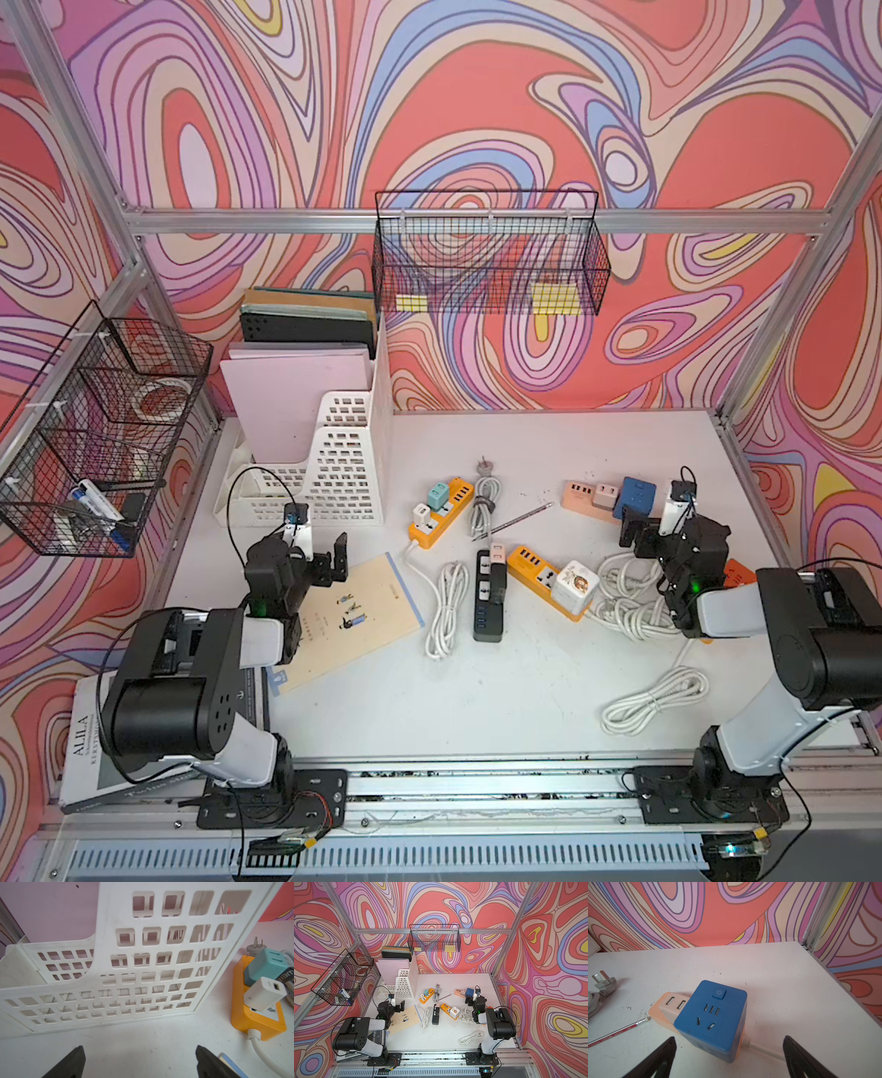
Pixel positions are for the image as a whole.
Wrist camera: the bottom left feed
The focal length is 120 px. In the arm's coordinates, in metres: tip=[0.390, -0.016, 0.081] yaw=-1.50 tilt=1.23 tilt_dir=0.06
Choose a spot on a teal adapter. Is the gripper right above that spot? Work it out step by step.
Teal adapter: at (266, 965)
Going straight down, the gripper lands at: (138, 1073)
Offset right in the picture: about 0.184 m
Offset up in the picture: about 0.108 m
Picture right, in the arm's axes = (cos(yaw), sin(yaw)) = (cos(-1.50), sin(-1.50)) = (0.071, -0.997)
Picture up, in the arm's axes = (-sin(yaw), cos(yaw)) = (0.997, 0.071)
Move = offset right * picture right + offset up * picture up = 0.184 * (0.071, -0.997) + 0.108 * (0.997, 0.071) = (0.121, -0.176) m
New position = tip + move = (0.390, -0.016) + (0.121, -0.176) = (0.511, -0.192) m
Distance to move = sqrt(0.121^2 + (-0.176)^2) = 0.214 m
Lined up (within 0.02 m)? 0.214 >= 0.02, so no
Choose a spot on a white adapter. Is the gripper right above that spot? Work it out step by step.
White adapter: at (264, 994)
Going straight down, the gripper lands at: (138, 1073)
Offset right in the picture: about 0.163 m
Offset up in the picture: about 0.070 m
Picture right, in the arm's axes = (cos(yaw), sin(yaw)) = (cos(-1.50), sin(-1.50)) = (0.071, -0.997)
Picture up, in the arm's axes = (-sin(yaw), cos(yaw)) = (0.997, 0.071)
Move = offset right * picture right + offset up * picture up = 0.163 * (0.071, -0.997) + 0.070 * (0.997, 0.071) = (0.081, -0.158) m
New position = tip + move = (0.390, -0.016) + (0.081, -0.158) = (0.471, -0.174) m
Distance to move = sqrt(0.081^2 + (-0.158)^2) = 0.178 m
Lined up (within 0.02 m)? 0.178 >= 0.02, so no
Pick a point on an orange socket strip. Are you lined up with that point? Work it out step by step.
Orange socket strip: at (259, 1025)
Going straight down, the gripper lands at: (138, 1073)
Offset right in the picture: about 0.162 m
Offset up in the picture: about 0.045 m
Picture right, in the arm's axes = (cos(yaw), sin(yaw)) = (cos(-1.50), sin(-1.50)) = (0.071, -0.997)
Picture up, in the arm's axes = (-sin(yaw), cos(yaw)) = (0.997, 0.071)
Move = offset right * picture right + offset up * picture up = 0.162 * (0.071, -0.997) + 0.045 * (0.997, 0.071) = (0.056, -0.158) m
New position = tip + move = (0.390, -0.016) + (0.056, -0.158) = (0.446, -0.174) m
Distance to move = sqrt(0.056^2 + (-0.158)^2) = 0.168 m
Lined up (within 0.02 m)? 0.168 >= 0.02, so no
